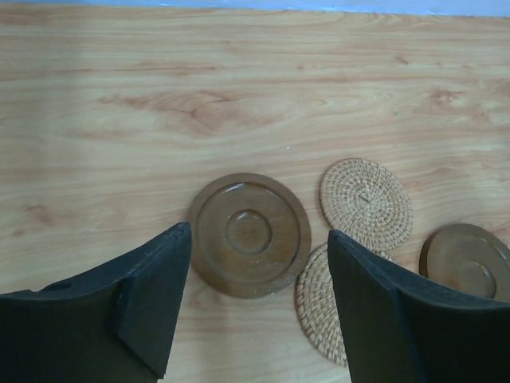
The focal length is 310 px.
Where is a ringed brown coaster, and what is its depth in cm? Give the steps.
Position in the image: (250, 227)
Edge pixels: (245, 173), (254, 297)
Apparent size = sqrt((254 - 245)**2 + (297 - 173)**2) = 124 px
Real size ~ 10.7 cm
Depth = focal length * real size / apparent size = 310 * 10.7 / 124 = 26.8 cm
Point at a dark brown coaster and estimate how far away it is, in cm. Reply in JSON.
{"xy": [463, 257], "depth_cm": 29.8}
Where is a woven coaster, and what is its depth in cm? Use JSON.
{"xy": [315, 305], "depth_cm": 25.8}
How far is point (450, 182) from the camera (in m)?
0.34
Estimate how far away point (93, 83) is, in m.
0.30
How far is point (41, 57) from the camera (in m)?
0.30
